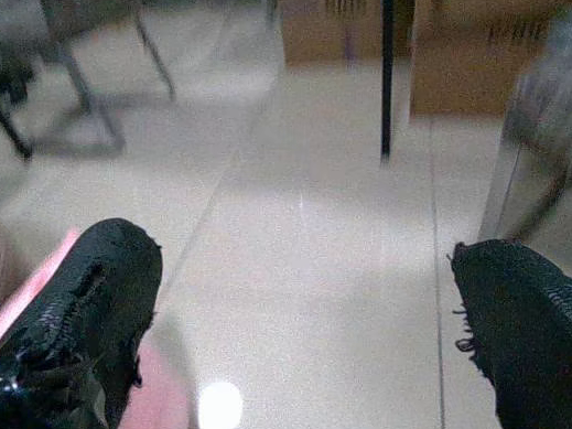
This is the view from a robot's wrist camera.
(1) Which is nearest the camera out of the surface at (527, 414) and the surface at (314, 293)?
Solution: The surface at (527, 414).
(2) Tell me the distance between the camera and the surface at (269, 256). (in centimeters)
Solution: 97.3 cm.
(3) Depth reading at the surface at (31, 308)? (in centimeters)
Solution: 6.5 cm.
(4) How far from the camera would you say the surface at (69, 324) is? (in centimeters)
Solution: 6.3 cm.
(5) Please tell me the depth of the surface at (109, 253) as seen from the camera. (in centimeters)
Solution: 7.8 cm.
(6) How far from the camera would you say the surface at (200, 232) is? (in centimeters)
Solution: 106.6 cm.
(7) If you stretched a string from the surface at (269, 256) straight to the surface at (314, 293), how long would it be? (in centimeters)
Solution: 14.5 cm.
